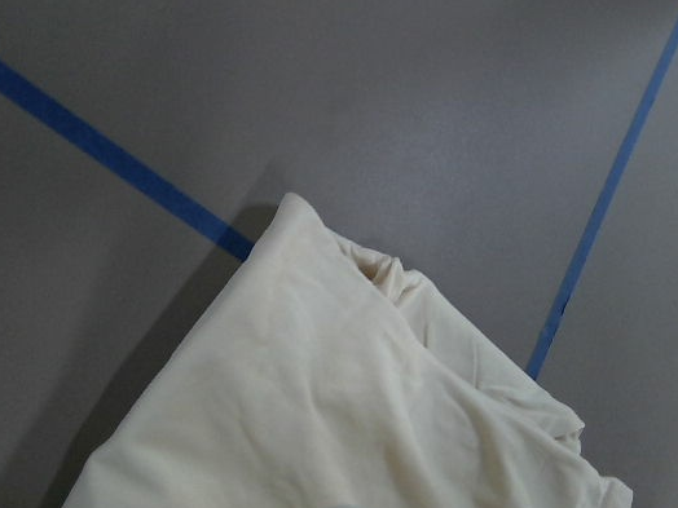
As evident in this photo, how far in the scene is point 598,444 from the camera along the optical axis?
363 mm

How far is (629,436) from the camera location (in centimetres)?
37.5

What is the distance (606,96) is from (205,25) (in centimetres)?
25.5

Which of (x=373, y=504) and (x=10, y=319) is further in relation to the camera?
(x=373, y=504)

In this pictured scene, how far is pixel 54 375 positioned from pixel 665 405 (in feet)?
1.186

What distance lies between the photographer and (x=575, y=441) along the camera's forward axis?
34.6 centimetres

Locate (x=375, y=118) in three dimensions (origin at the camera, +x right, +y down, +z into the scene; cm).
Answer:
(1.9, -6.9, 30.2)

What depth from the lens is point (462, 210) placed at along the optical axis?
32.4 centimetres

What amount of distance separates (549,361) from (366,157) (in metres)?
0.161

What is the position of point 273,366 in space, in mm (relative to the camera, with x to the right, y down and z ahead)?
(-28, 47, 255)

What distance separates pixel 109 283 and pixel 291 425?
0.316 ft

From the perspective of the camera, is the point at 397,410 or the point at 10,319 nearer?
the point at 10,319

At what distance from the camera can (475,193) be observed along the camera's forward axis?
329 mm

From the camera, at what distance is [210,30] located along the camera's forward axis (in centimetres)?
26.6

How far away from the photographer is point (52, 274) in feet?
0.769

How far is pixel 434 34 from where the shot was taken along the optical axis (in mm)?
320

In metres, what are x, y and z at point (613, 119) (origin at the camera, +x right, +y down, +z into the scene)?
(0.175, -0.086, 0.381)

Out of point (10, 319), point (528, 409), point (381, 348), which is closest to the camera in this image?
point (10, 319)

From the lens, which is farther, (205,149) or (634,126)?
(634,126)

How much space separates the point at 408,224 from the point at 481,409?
105 millimetres

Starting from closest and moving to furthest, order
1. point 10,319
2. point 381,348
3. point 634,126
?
point 10,319 → point 381,348 → point 634,126

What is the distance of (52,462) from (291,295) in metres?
0.112

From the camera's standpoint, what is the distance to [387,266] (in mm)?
291
